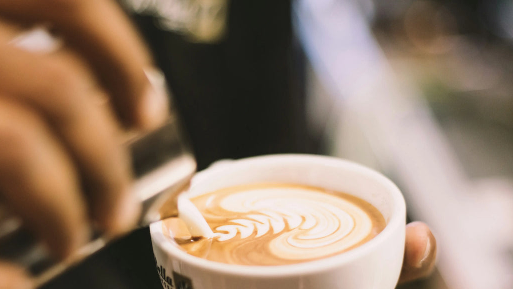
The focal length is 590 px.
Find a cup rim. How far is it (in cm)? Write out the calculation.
Location: (298, 266)
Edge pixels: (158, 246), (403, 204)
Apparent size = sqrt((403 - 158)^2 + (246 - 204)^2) = 249 px
Actual size ≈ 9.5 cm
Depth = focal length * actual size / apparent size = 590 * 9.5 / 249 = 22.5 cm
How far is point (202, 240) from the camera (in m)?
0.271
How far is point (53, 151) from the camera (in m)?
0.147
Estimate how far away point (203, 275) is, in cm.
22.2
